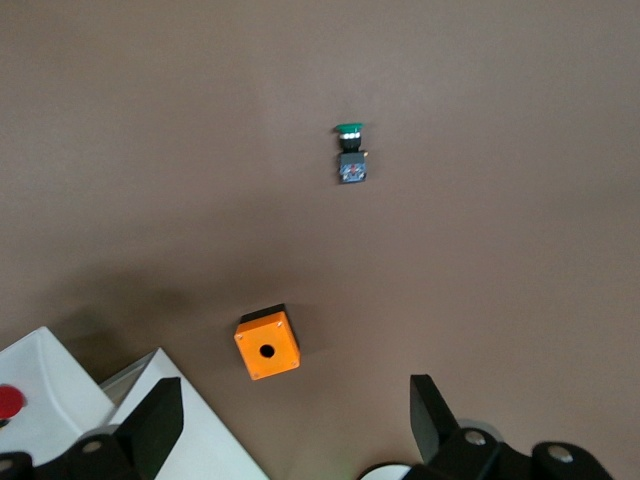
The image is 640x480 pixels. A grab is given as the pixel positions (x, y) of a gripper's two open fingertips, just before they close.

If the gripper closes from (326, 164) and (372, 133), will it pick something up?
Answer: Yes

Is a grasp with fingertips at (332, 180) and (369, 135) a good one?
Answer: Yes

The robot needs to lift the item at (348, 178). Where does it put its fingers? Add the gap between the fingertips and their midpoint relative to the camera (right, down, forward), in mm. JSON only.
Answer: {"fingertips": [[331, 154], [371, 153]], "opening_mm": 56, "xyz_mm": [41, -122, 538]}

